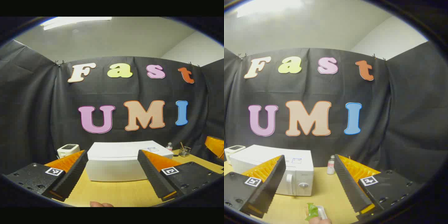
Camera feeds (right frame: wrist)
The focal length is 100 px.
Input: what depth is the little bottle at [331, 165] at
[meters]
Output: 0.639 m
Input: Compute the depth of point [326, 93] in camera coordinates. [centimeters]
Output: 77.9 cm
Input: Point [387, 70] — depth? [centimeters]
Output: 97.3 cm
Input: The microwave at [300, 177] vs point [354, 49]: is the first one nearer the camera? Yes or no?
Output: yes
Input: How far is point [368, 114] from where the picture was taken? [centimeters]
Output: 87.3 cm
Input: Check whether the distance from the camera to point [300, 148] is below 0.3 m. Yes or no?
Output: no
